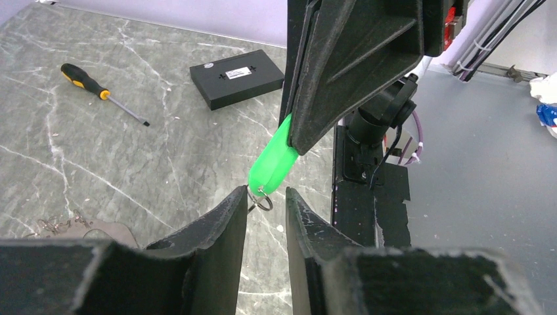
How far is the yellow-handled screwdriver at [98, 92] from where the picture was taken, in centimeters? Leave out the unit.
49.1

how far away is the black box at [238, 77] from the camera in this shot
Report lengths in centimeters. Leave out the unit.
53.8

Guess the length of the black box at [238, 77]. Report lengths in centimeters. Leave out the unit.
16.1

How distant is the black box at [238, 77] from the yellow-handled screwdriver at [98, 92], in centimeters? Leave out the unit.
24.5

